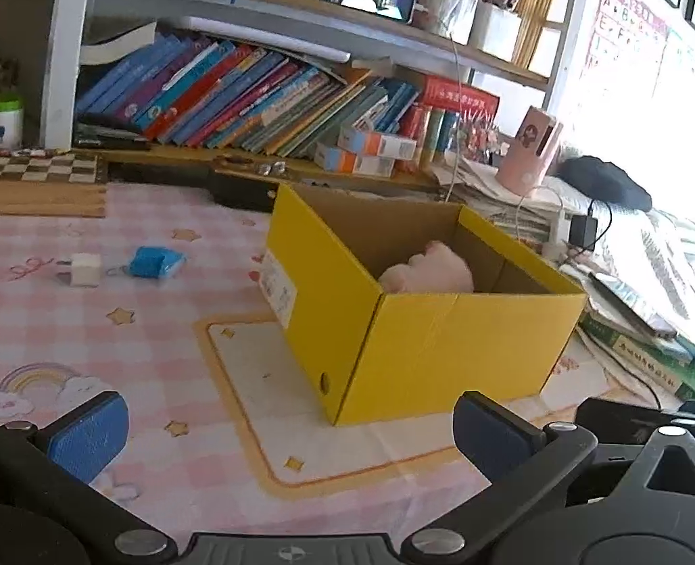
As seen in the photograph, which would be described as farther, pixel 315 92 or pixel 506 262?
pixel 315 92

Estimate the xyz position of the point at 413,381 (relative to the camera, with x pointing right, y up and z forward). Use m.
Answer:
(0.051, -0.075, 0.377)

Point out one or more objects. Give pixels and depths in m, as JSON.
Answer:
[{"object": "pink plush toy", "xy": [433, 269], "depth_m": 0.518}, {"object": "white charger plug", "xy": [84, 271], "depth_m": 0.425}, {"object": "yellow cardboard box", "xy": [449, 347], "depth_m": 0.374}, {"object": "wooden chessboard box", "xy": [3, 182], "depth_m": 0.491}]

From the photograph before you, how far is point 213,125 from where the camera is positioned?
0.803 m

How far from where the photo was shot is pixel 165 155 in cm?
73.9

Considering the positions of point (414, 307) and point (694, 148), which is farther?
point (694, 148)

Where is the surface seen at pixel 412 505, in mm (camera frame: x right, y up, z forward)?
(47, -152, 322)

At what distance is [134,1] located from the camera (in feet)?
2.479

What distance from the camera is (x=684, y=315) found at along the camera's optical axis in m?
1.655

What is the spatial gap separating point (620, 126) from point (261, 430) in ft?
5.733

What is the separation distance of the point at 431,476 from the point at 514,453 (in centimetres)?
26.1

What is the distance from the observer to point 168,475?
285mm

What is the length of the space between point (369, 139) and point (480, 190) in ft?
0.712

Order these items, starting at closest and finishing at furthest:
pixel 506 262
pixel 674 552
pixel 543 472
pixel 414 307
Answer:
pixel 674 552 → pixel 543 472 → pixel 414 307 → pixel 506 262

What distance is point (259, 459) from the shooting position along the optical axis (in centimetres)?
32.1

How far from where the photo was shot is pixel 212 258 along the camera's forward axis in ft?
1.832

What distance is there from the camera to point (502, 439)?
0.115 meters

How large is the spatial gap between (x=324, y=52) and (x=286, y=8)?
0.340ft
